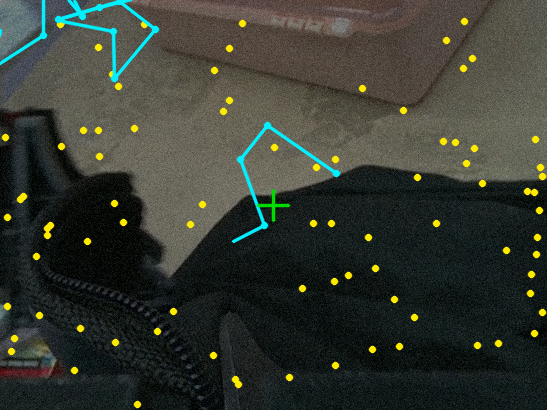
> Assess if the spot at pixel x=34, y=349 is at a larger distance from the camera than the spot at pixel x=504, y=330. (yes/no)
Yes
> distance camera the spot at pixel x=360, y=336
316 millimetres
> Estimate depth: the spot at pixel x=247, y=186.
534 millimetres
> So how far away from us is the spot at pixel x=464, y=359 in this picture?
295 millimetres
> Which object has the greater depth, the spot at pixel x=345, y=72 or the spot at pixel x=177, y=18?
The spot at pixel x=177, y=18
